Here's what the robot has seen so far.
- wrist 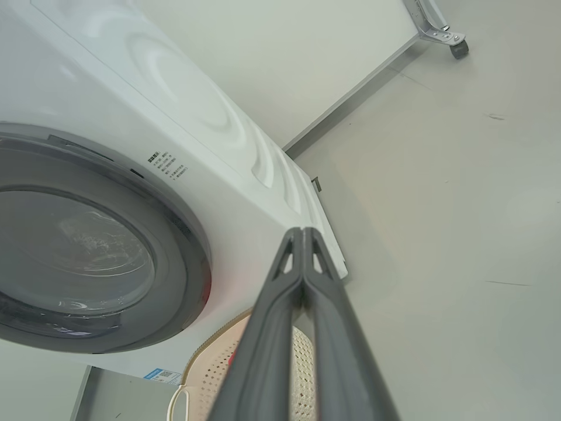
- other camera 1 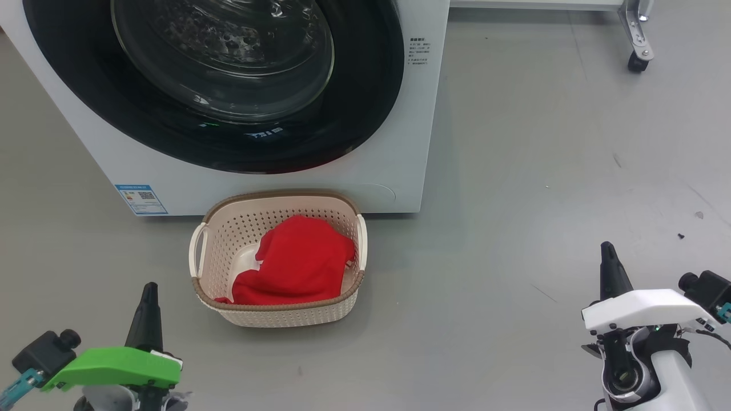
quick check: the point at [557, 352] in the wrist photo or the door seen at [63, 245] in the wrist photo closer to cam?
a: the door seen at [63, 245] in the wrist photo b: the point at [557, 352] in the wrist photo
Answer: b
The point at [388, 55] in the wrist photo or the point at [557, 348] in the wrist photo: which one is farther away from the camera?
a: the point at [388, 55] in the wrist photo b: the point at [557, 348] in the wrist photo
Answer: a
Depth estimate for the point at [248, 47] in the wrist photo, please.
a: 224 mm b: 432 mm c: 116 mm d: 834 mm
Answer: d
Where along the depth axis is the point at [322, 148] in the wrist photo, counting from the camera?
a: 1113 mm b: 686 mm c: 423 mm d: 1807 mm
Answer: a
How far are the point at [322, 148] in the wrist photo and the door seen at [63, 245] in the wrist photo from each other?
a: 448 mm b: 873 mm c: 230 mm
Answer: b
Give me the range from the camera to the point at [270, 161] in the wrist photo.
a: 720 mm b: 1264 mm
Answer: a
